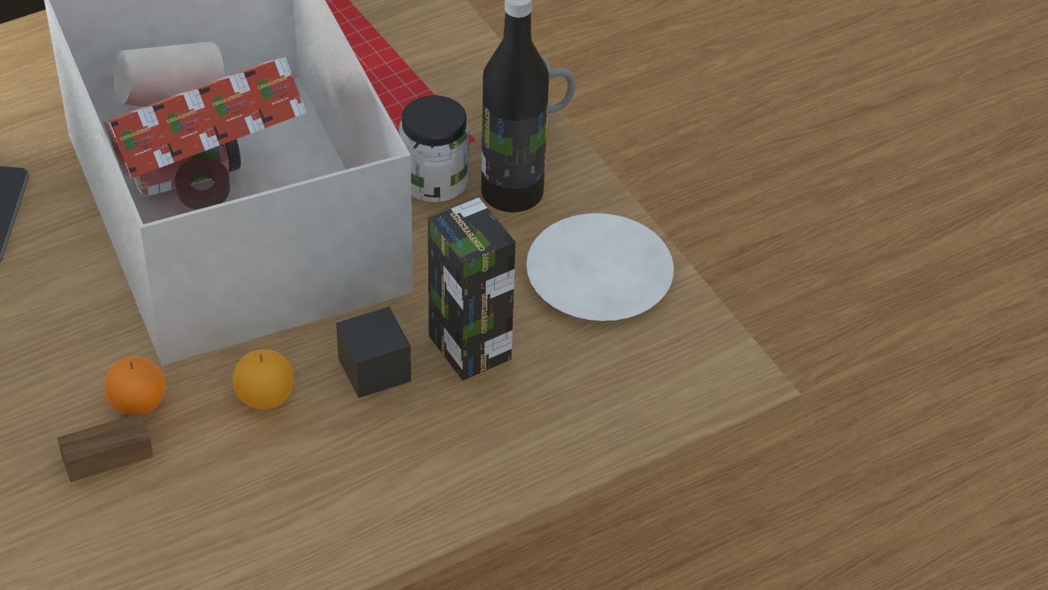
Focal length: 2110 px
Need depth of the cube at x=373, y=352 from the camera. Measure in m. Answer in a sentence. It's roughly 2.29m from the lens.
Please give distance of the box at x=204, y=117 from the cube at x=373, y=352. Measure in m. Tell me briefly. 0.31m or so.
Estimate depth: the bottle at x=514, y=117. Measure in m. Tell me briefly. Roughly 2.42m.
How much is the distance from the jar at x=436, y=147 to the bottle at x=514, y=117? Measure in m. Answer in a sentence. It comes to 0.11m.
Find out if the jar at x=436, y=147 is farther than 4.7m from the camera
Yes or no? No
